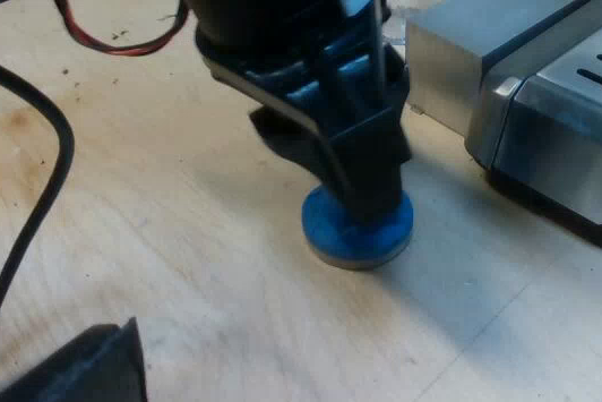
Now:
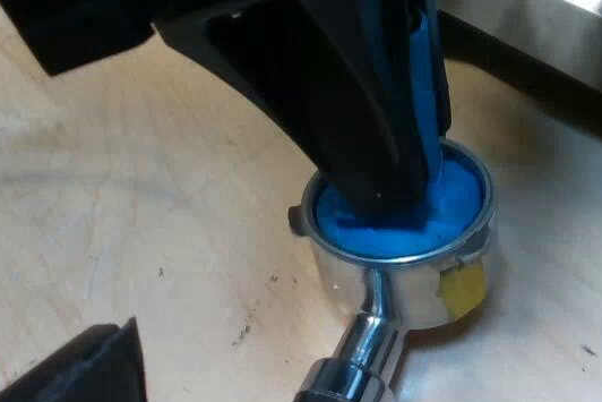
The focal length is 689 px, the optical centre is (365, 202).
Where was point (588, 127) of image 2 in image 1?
out of view
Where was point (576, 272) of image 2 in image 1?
out of view
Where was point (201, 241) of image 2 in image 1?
out of view
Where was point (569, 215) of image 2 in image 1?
out of view
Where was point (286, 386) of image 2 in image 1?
out of view
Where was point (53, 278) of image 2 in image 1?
out of view
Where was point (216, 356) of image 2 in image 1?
out of view
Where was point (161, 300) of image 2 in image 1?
out of view
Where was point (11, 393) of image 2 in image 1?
on the gripper
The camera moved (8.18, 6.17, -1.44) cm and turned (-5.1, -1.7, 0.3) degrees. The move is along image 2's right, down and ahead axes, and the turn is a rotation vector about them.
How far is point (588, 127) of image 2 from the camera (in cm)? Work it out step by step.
In image 1: out of view, so can't triangulate
Depth by eye ≈ 27.9 cm
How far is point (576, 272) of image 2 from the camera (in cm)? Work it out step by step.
In image 1: out of view, so can't triangulate
Depth by eye ≈ 23.4 cm
